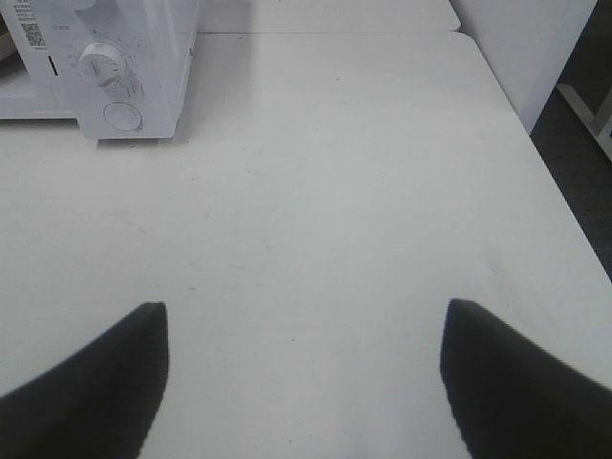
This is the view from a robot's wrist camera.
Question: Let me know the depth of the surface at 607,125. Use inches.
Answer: 61.7 in

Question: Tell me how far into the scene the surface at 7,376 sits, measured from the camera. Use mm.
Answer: 356 mm

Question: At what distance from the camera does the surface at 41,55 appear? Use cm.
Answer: 43.3 cm

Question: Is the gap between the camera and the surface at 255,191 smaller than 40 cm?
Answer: No

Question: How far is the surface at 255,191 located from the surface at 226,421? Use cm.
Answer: 22.2 cm

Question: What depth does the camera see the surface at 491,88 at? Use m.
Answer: 0.615 m

